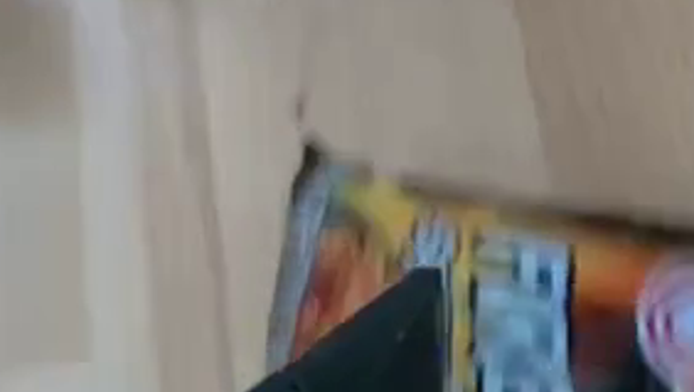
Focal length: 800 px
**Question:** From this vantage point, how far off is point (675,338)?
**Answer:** 13.4 centimeters

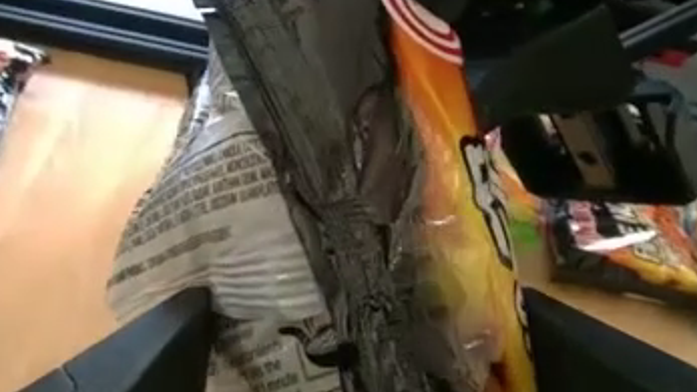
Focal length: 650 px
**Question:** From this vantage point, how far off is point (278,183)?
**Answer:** 9.7 centimeters

